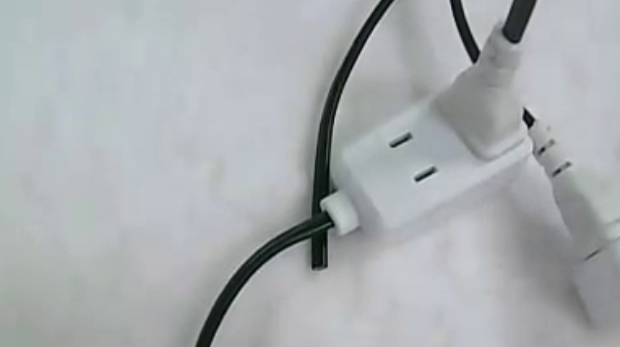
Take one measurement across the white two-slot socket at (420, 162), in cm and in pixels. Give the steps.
True size ~ 3.0 cm
Opposite edges: (395, 117), (450, 214)
Size in pixels = sqrt((450 - 395)**2 + (214 - 117)**2) = 112 px
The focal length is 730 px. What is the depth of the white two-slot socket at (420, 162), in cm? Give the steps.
Depth = focal length * true size / size in pixels = 730 * 3.0 / 112 = 19.6 cm
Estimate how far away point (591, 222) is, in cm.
18.3
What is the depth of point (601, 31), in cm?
22.2
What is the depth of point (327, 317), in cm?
20.2
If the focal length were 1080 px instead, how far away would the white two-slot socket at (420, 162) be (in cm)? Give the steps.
Depth = focal length * true size / size in pixels = 1080 * 3.0 / 112 = 28.9 cm
